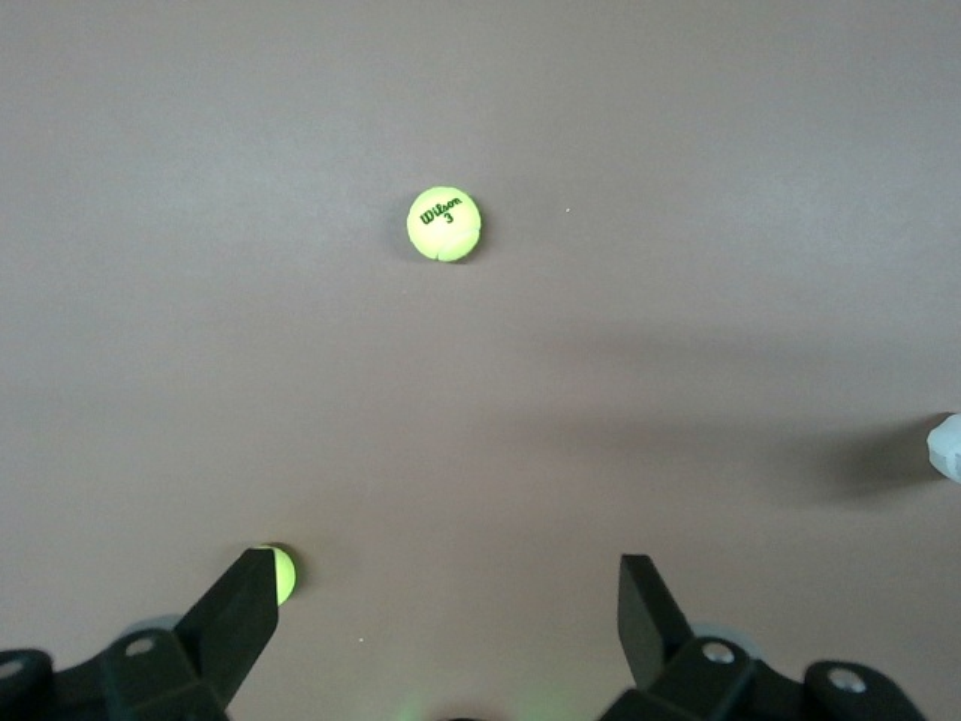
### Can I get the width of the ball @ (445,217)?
Approximately 0.068 metres

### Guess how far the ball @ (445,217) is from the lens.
Approximately 0.525 metres

